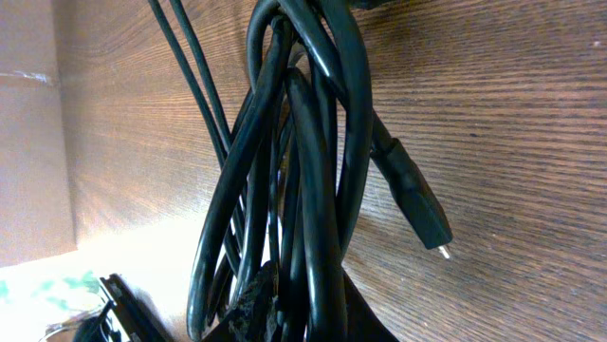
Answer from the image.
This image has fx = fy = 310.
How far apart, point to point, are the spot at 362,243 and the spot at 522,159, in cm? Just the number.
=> 7.1
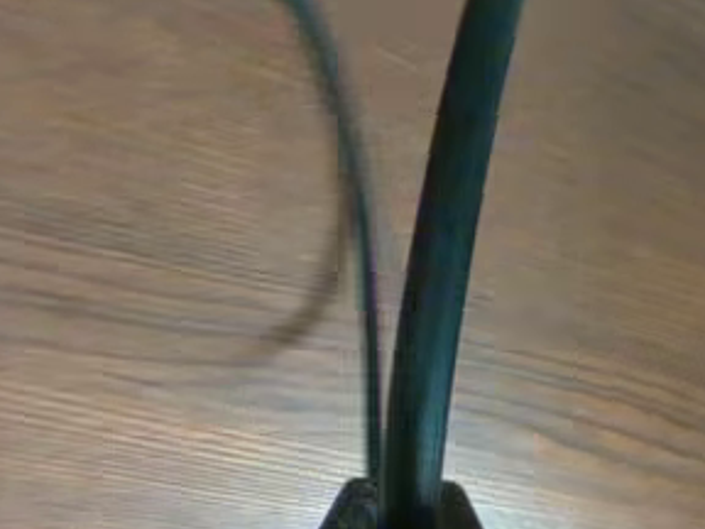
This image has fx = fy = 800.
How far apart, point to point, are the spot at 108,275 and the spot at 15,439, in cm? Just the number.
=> 5.2
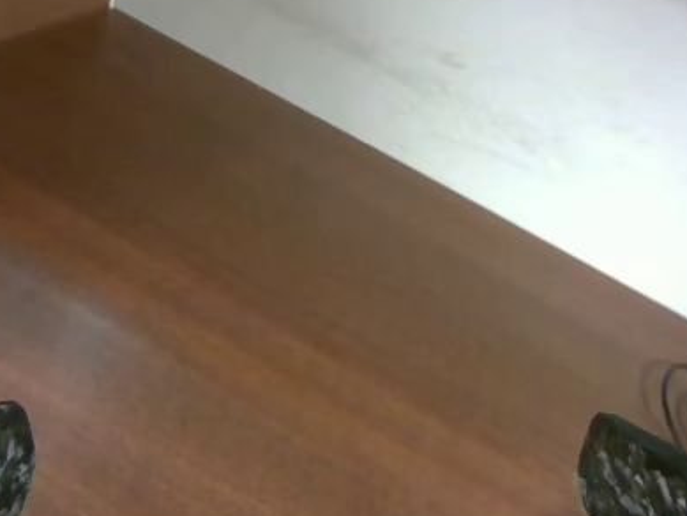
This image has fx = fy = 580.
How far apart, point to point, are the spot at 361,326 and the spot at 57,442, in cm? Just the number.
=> 30.3
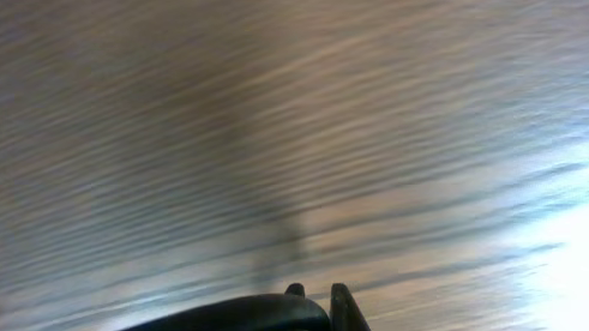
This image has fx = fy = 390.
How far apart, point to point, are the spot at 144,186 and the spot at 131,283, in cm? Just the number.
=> 3.4
